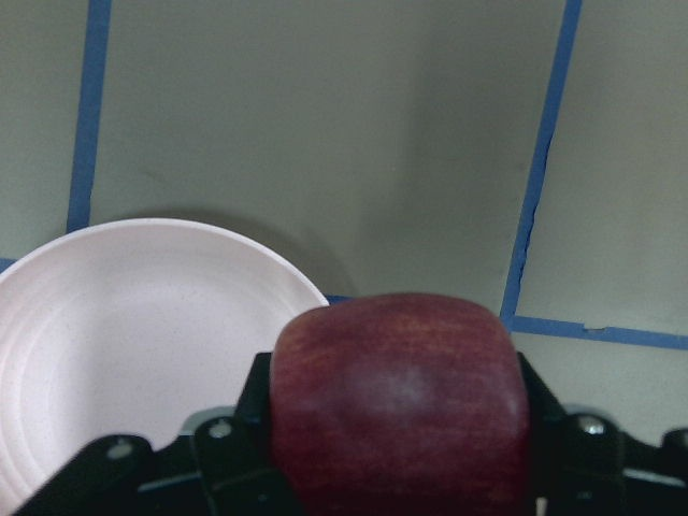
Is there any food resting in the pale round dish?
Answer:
No, it's empty.
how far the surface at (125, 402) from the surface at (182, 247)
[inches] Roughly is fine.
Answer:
Around 3 inches.
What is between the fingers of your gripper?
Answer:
A dark red apple is between your gripper's fingers.
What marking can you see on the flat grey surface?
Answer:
Strips of blue tape form straight lines across the surface.
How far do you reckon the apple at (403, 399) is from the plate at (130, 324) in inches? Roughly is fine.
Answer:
Around 7 inches.
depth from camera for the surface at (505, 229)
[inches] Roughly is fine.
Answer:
Around 11 inches.
